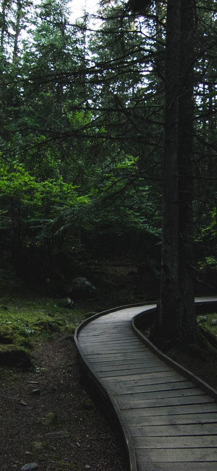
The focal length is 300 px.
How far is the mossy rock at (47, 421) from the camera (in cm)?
434.4
